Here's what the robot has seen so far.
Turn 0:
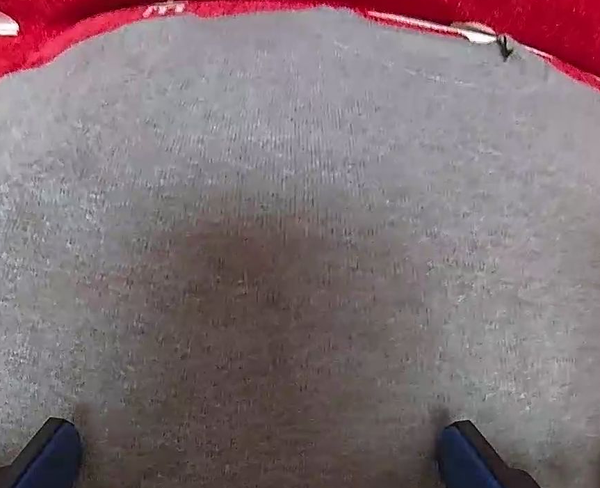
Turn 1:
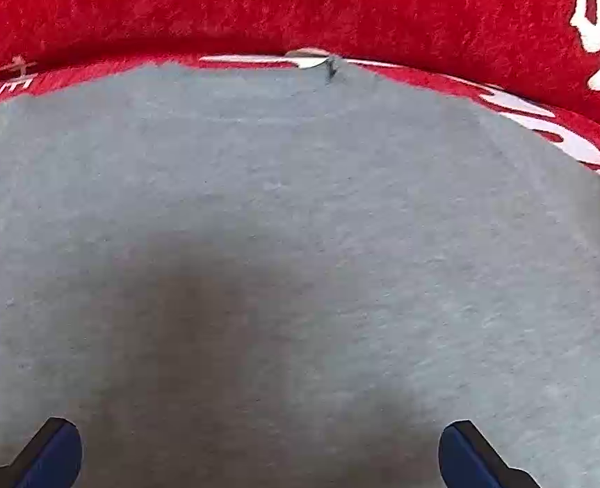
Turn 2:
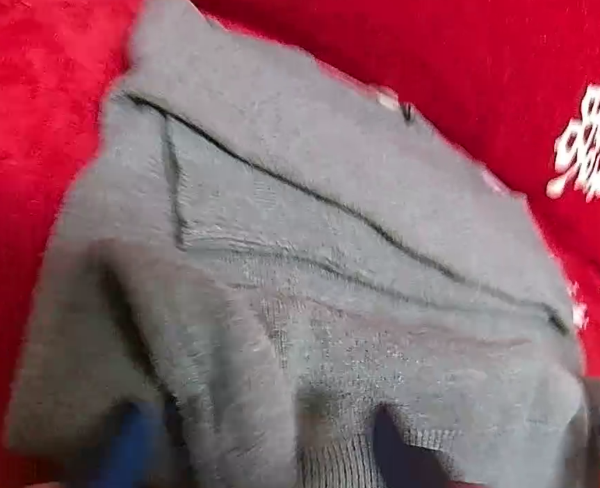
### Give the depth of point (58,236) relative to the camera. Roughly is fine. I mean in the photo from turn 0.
5 inches.

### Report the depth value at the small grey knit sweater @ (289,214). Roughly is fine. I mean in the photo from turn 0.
I'd estimate 6 inches.

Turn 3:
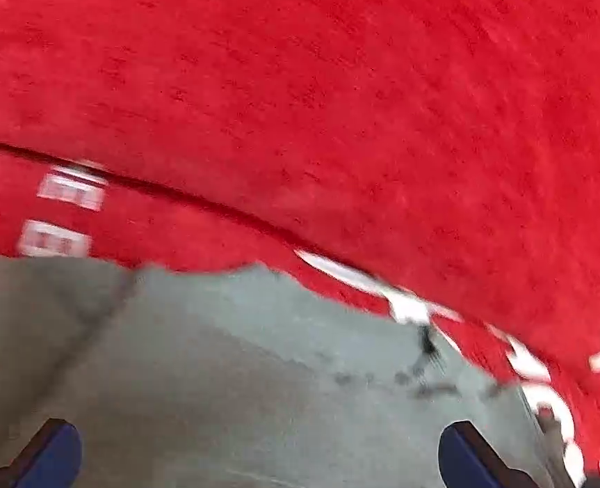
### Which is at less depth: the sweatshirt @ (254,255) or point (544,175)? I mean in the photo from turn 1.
It looks like the sweatshirt @ (254,255) is nearer.

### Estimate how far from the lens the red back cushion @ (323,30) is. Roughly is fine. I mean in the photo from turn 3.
It's about 7 inches away.

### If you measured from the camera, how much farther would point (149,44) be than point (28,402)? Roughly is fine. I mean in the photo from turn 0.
Something like 5 inches.

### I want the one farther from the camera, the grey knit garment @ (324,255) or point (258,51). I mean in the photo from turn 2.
Point (258,51) is deeper.

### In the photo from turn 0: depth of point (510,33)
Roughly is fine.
Roughly 12 inches.

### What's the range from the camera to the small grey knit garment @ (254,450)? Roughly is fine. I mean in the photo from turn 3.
About 7 inches from the camera.

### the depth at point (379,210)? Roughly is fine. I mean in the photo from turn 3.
Approximately 10 inches.

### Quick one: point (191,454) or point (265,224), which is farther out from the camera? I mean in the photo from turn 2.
I think point (265,224).

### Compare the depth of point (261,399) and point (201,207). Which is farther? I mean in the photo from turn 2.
Point (201,207) is deeper.

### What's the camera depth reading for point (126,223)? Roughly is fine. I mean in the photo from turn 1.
The depth is 7 inches.

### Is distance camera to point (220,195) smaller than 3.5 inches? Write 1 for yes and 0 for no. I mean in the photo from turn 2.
0

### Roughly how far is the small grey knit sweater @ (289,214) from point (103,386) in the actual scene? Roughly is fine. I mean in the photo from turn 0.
Estimated: 3 inches.

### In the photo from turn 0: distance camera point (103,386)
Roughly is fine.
Point (103,386) sits about 4 inches away.

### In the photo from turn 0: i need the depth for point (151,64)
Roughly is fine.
It's roughly 8 inches from the lens.

